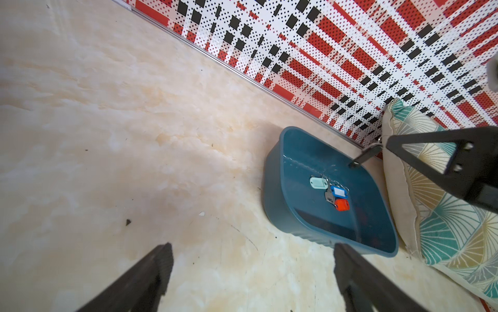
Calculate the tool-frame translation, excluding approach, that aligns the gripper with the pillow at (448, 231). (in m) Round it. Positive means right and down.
[0.35, 0.16]
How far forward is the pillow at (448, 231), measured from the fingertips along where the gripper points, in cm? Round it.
15
